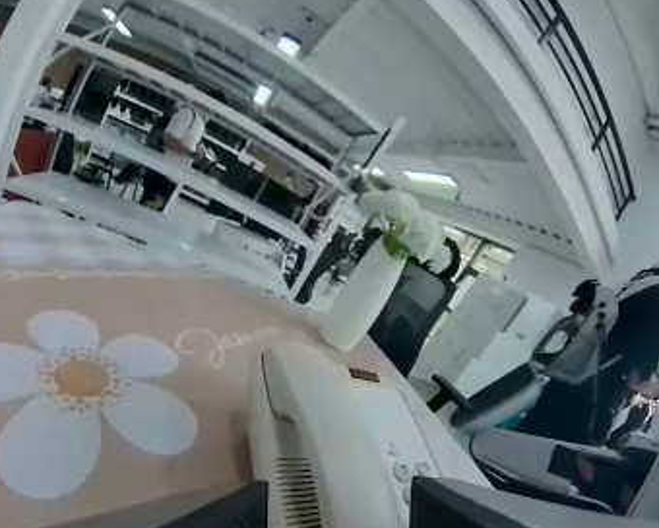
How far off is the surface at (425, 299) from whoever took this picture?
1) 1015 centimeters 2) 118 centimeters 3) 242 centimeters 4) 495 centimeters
2
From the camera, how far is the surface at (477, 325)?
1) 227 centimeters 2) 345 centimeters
2
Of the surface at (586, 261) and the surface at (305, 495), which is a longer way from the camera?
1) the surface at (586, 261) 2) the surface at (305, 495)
1
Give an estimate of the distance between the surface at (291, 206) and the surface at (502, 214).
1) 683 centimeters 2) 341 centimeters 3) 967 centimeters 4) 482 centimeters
2
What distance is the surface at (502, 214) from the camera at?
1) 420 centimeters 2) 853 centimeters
1
